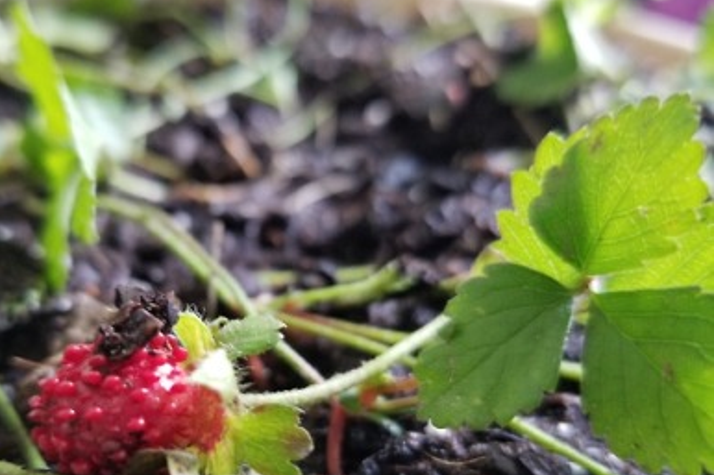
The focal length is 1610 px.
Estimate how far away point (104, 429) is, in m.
0.10
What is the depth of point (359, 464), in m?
0.12
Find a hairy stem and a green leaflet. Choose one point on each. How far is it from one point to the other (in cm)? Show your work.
Hairy stem: at (352, 374), depth ≈ 11.4 cm
Green leaflet: at (624, 189), depth ≈ 10.8 cm
Gap across the image ≈ 2.2 cm
Depth gap = 11.4 - 10.8 = 0.6 cm
Distance = √(gap across the image² + depth gap²) = √(2.2² + 0.6²) = 2.3 cm
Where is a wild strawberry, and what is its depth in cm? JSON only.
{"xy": [123, 407], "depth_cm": 10.3}
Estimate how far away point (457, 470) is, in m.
0.12
